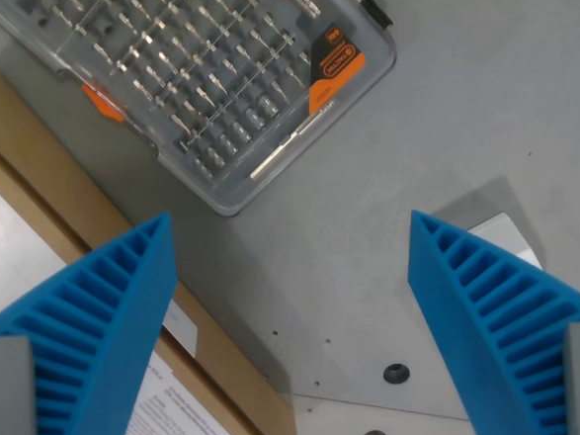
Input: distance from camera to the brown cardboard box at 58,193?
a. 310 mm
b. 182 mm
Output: a.
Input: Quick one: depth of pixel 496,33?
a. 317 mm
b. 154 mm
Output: a.
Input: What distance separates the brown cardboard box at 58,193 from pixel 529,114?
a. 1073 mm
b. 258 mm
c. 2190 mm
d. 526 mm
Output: b.
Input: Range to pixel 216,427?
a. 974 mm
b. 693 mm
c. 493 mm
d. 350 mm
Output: d.
